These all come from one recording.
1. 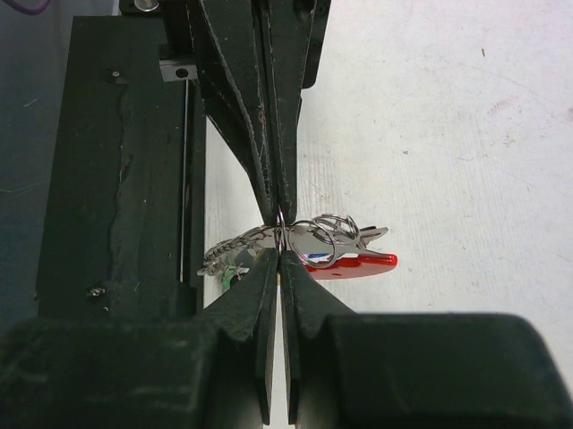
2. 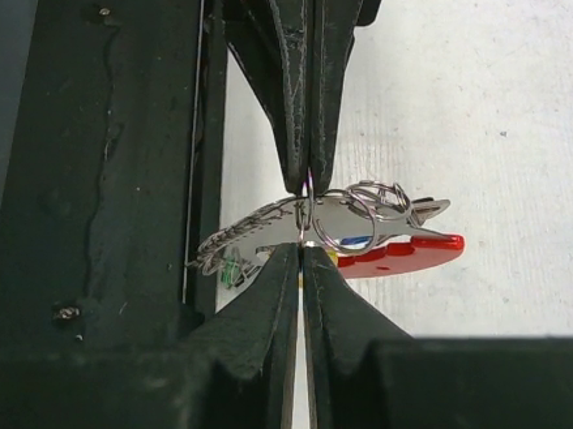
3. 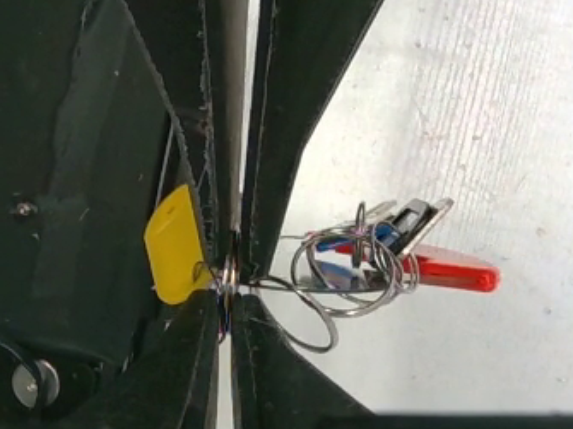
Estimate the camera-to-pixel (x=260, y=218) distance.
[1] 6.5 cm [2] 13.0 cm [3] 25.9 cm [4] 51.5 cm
[2] 13.0 cm
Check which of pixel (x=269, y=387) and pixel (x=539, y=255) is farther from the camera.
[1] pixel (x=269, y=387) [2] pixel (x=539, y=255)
[2] pixel (x=539, y=255)
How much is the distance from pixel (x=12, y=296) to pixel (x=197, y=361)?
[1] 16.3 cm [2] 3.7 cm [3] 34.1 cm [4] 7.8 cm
[3] 34.1 cm
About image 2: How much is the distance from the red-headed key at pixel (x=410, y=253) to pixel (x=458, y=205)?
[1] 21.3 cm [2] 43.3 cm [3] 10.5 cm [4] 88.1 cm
[1] 21.3 cm
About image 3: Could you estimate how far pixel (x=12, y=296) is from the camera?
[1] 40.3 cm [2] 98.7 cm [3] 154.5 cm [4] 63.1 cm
[1] 40.3 cm
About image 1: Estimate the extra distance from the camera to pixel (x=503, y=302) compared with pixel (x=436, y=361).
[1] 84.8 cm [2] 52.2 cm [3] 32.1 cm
[3] 32.1 cm
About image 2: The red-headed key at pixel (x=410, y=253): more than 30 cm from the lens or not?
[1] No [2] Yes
[1] No
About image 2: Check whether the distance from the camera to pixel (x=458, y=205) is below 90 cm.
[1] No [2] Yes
[2] Yes
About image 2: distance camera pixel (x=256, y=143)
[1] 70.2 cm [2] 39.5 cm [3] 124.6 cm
[2] 39.5 cm
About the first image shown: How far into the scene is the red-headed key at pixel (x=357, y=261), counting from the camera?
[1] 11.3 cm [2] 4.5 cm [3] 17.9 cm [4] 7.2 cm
[3] 17.9 cm
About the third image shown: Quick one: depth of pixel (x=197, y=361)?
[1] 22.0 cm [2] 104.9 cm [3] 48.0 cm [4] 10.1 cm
[4] 10.1 cm
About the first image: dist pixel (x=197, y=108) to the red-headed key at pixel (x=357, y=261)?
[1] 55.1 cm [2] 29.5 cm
[2] 29.5 cm
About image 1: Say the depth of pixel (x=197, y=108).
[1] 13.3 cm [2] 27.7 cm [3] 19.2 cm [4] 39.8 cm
[4] 39.8 cm
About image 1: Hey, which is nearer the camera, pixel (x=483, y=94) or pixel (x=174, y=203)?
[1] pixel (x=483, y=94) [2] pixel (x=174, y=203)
[2] pixel (x=174, y=203)
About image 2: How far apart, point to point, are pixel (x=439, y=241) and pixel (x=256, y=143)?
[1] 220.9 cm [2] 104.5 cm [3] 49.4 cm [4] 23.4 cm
[4] 23.4 cm
